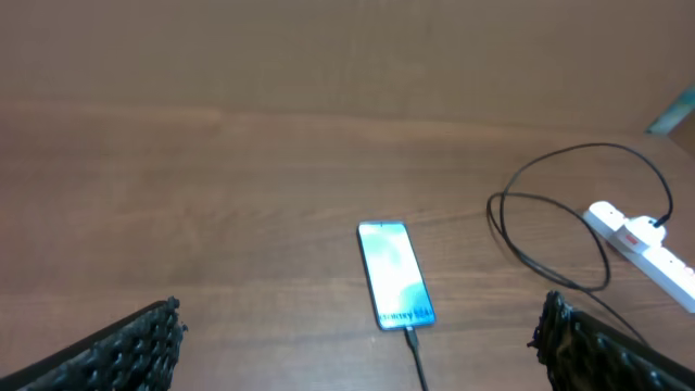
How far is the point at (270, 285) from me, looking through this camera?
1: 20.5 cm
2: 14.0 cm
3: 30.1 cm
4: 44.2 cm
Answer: 4
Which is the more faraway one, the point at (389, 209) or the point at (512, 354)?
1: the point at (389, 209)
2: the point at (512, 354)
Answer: 1
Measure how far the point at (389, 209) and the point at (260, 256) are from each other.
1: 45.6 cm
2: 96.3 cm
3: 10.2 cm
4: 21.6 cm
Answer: 4
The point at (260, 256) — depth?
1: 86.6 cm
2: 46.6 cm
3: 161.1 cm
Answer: 2
